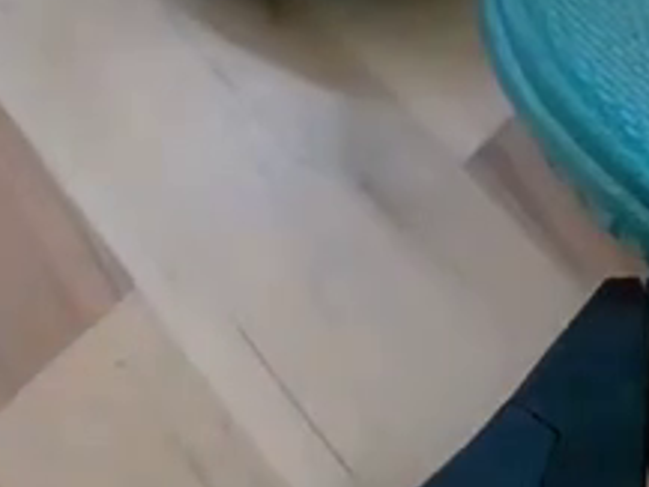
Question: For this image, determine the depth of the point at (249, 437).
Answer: 13.3 centimetres

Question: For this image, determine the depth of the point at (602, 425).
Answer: 6.9 centimetres

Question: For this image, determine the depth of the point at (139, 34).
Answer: 15.2 centimetres

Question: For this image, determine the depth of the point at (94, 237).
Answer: 14.7 centimetres

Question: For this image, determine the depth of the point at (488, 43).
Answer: 10.5 centimetres

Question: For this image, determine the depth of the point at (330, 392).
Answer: 13.0 centimetres

